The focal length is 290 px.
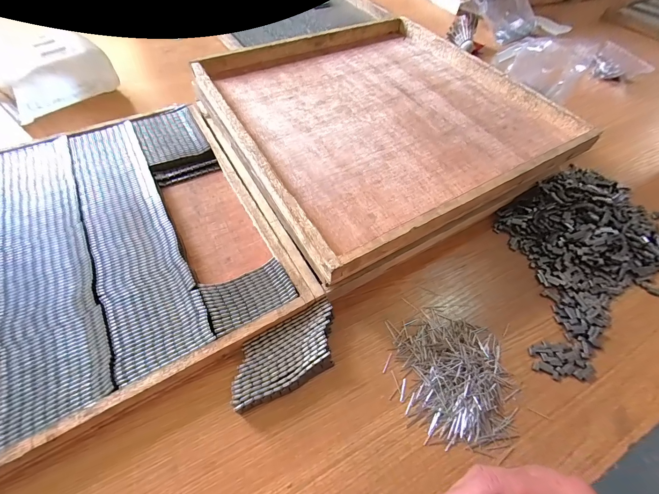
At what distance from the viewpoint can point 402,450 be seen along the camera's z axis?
246 millimetres

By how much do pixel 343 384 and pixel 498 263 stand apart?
0.230m

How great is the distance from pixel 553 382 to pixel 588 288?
0.130 m

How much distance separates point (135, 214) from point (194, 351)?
0.188 metres

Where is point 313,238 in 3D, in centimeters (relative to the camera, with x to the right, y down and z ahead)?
(-1.4, -0.8, 25.8)

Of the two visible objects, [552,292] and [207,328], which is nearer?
[207,328]

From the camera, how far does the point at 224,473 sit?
23.3 centimetres

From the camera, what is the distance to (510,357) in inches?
11.57

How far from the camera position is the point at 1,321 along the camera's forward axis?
0.266 metres

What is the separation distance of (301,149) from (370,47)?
311 mm

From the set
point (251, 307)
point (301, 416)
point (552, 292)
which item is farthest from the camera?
point (552, 292)

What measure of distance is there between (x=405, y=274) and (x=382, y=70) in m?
0.342

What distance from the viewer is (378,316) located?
0.312 m

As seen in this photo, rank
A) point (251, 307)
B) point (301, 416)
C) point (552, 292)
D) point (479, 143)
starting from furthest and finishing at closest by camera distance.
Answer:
1. point (479, 143)
2. point (552, 292)
3. point (251, 307)
4. point (301, 416)

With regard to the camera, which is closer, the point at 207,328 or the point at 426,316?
the point at 207,328

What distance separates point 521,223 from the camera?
0.378 m

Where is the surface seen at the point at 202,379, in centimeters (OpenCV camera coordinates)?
(-11.6, 12.1, 26.8)

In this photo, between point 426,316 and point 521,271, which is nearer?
point 426,316

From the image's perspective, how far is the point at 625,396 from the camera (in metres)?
0.275

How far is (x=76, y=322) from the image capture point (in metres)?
0.269

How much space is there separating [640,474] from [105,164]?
5.101 feet

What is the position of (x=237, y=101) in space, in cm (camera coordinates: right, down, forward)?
(-12.6, -20.1, 40.7)

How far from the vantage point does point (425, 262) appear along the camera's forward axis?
34.9 centimetres
